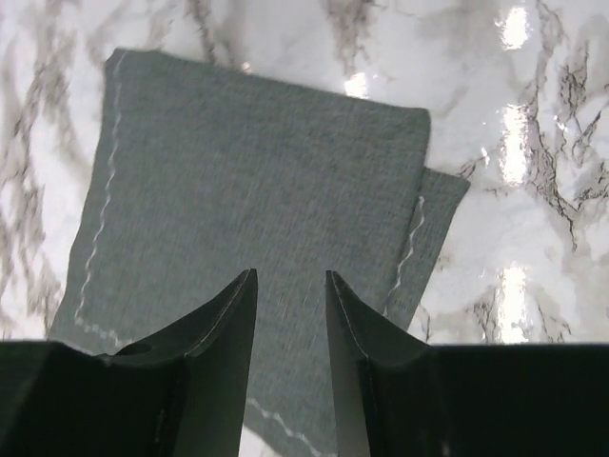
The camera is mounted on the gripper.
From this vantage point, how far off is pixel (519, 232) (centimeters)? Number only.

23.5

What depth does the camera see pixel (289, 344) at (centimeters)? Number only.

27.2

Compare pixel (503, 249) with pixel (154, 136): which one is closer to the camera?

pixel (503, 249)

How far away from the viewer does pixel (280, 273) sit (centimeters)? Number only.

27.4

